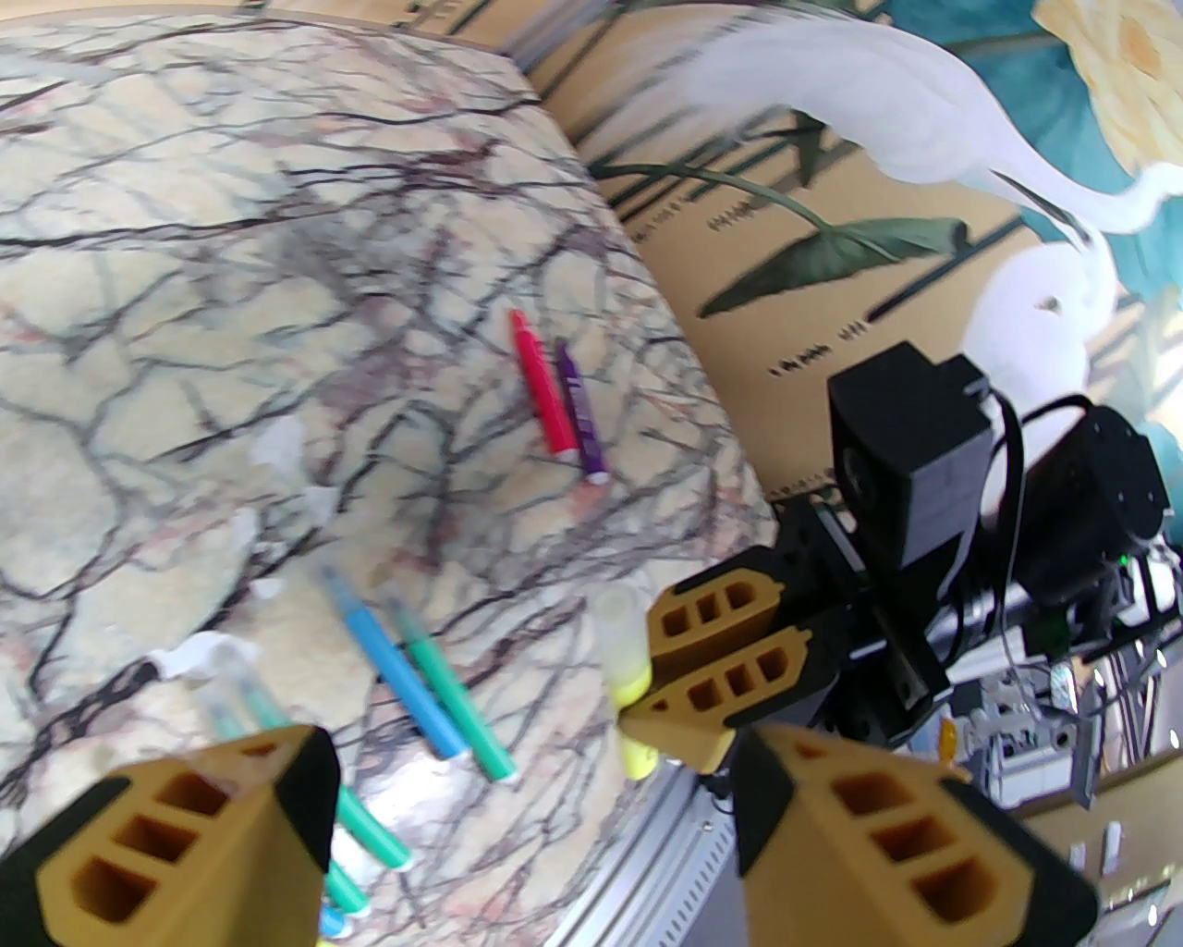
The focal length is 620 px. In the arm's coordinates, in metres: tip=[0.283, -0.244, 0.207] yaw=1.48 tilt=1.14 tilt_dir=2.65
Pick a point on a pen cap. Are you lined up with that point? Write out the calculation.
Pen cap: at (617, 609)
Going straight down, the gripper lands at: (211, 733)
Offset right in the image ~ 0.059 m
Offset up in the image ~ 0.037 m
Image right, in the arm's axes = (cos(yaw), sin(yaw)) = (cos(1.48), sin(1.48)) = (0.091, 0.996)
Image up, in the arm's axes = (-sin(yaw), cos(yaw)) = (-0.996, 0.091)
Move = offset right * image right + offset up * image up = 0.059 * (0.091, 0.996) + 0.037 * (-0.996, 0.091) = (-0.031, 0.062) m
Goal = tip + move = (0.283, -0.244) + (-0.031, 0.062) = (0.252, -0.182) m
Length of the move = sqrt((-0.031)**2 + 0.062**2) = 0.069 m
Lined up (within 0.02 m)? 0.069 >= 0.02, so no
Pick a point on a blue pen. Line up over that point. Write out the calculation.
Blue pen: at (380, 649)
Going straight down, the gripper lands at: (211, 733)
Offset right in the image ~ 0.078 m
Offset up in the image ~ 0.053 m
Image right, in the arm's axes = (cos(yaw), sin(yaw)) = (cos(1.48), sin(1.48)) = (0.091, 0.996)
Image up, in the arm's axes = (-sin(yaw), cos(yaw)) = (-0.996, 0.091)
Move = offset right * image right + offset up * image up = 0.078 * (0.091, 0.996) + 0.053 * (-0.996, 0.091) = (-0.046, 0.083) m
Goal = tip + move = (0.283, -0.244) + (-0.046, 0.083) = (0.237, -0.161) m
Length of the move = sqrt((-0.046)**2 + 0.083**2) = 0.095 m
Lined up before the move (within 0.02 m)? 0.095 >= 0.02, so no
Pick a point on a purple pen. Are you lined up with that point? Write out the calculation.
Purple pen: at (568, 373)
Going straight down, the gripper lands at: (211, 733)
Offset right in the image ~ 0.219 m
Offset up in the image ~ 0.286 m
Image right, in the arm's axes = (cos(yaw), sin(yaw)) = (cos(1.48), sin(1.48)) = (0.091, 0.996)
Image up, in the arm's axes = (-sin(yaw), cos(yaw)) = (-0.996, 0.091)
Move = offset right * image right + offset up * image up = 0.219 * (0.091, 0.996) + 0.286 * (-0.996, 0.091) = (-0.265, 0.244) m
Goal = tip + move = (0.283, -0.244) + (-0.265, 0.244) = (0.018, 0.000) m
Length of the move = sqrt((-0.265)**2 + 0.244**2) = 0.360 m
Lined up (within 0.02 m)? 0.360 >= 0.02, so no
